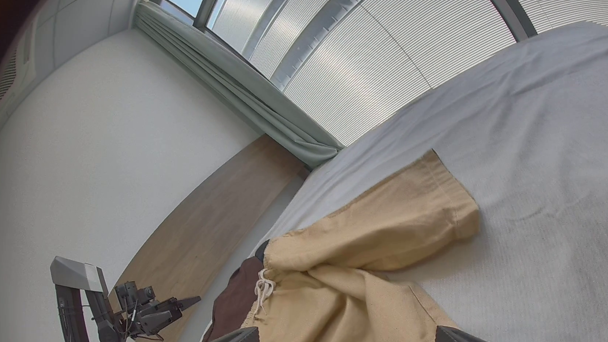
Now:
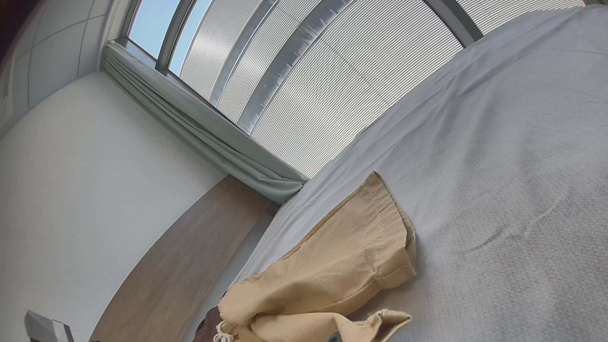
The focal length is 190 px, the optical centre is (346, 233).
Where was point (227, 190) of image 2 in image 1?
[261, 149]
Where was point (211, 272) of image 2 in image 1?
[241, 226]
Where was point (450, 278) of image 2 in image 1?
[504, 237]
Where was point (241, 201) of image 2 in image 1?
[275, 162]
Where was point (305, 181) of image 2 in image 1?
[341, 148]
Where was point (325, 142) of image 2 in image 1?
[365, 112]
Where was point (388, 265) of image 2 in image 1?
[466, 219]
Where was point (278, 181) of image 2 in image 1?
[313, 145]
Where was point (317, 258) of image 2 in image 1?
[374, 217]
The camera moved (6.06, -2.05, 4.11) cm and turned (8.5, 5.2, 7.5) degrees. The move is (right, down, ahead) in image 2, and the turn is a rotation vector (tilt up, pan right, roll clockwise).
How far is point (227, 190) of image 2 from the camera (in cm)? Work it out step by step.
Match in image 1: (261, 149)
Lens distortion: too large to triangulate
Estimated depth: about 117.4 cm
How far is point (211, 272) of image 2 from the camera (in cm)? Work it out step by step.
Match in image 1: (241, 226)
Lens distortion: too large to triangulate
Estimated depth: about 88.4 cm
